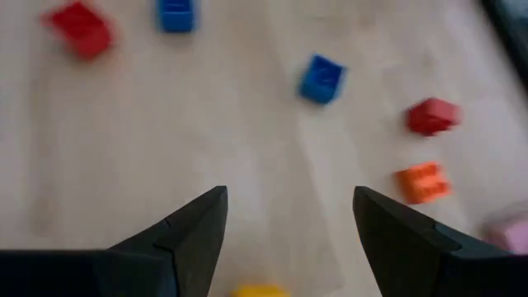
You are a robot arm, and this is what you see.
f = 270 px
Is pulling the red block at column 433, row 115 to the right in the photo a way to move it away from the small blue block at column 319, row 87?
yes

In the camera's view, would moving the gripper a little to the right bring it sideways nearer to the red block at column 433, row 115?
yes

